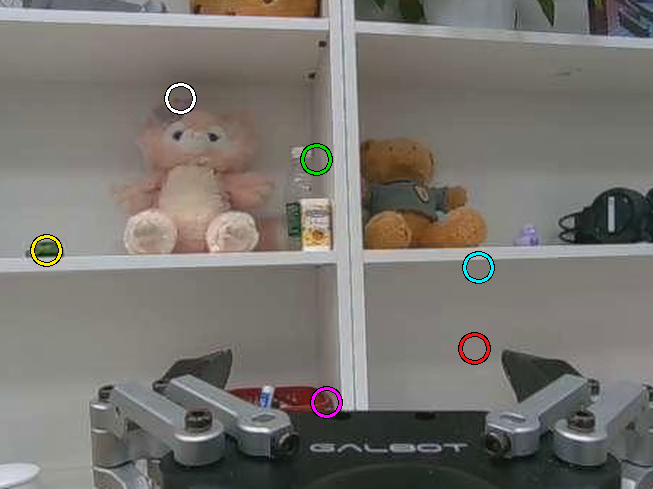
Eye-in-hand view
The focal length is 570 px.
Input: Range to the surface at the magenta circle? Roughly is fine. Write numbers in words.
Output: ninety-two centimetres
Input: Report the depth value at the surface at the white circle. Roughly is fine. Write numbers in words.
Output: ninety-six centimetres
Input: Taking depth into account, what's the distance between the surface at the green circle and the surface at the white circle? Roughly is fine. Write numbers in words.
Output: twenty-five centimetres
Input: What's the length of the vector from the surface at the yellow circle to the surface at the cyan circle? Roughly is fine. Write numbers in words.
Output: seventy-five centimetres
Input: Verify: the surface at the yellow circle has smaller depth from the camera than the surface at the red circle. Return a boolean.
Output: true
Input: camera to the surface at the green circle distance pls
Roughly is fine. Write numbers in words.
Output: one hundred centimetres
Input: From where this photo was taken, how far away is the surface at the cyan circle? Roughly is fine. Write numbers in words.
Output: one hundred ten centimetres
